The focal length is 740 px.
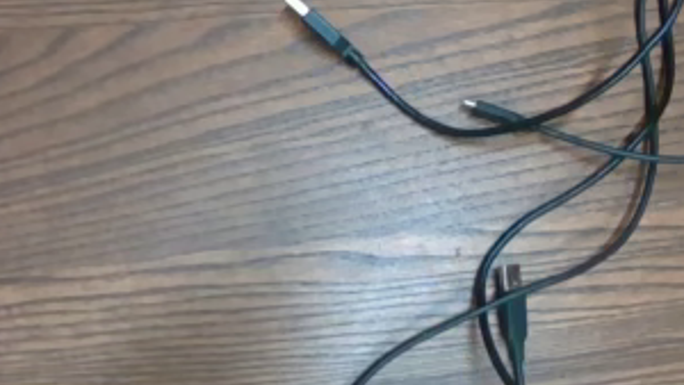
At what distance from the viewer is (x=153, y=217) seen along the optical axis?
37.4cm

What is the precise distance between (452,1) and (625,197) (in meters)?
0.142

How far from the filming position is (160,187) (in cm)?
37.6

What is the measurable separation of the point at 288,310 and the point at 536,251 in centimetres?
13.2

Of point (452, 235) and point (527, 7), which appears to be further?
point (527, 7)

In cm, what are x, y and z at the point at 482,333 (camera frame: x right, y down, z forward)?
(7.2, 7.2, 37.2)

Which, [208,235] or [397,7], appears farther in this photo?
[397,7]

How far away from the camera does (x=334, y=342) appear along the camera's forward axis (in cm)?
36.7

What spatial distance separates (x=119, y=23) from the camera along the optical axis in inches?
15.38

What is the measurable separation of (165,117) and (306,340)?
132 millimetres

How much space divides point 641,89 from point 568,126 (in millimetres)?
49

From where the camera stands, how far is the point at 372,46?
0.396 metres

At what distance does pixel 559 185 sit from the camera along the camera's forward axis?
38.8cm

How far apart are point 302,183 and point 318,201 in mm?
12

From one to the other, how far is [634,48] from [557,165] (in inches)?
3.30

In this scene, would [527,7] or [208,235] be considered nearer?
[208,235]

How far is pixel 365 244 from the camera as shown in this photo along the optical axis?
1.236 feet

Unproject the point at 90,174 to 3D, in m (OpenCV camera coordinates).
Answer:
(-0.121, -0.008, 0.376)

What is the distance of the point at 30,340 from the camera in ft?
1.181

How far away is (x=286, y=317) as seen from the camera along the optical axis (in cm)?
36.8

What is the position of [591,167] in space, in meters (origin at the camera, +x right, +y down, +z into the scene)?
(0.136, -0.014, 0.391)
